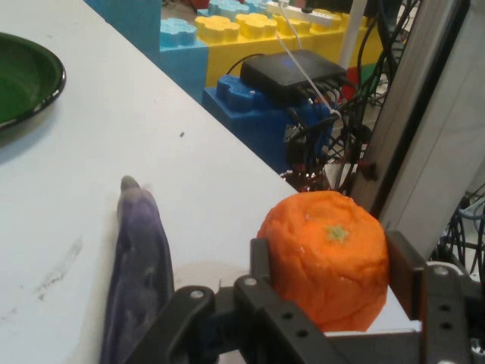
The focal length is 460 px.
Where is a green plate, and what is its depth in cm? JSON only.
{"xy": [32, 73], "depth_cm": 42.9}
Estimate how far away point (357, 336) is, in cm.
11.4
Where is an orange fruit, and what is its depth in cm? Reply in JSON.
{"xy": [329, 259], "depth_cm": 16.1}
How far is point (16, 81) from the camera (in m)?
0.432
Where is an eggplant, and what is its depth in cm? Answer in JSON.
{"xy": [142, 277], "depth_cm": 23.5}
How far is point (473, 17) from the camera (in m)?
0.463
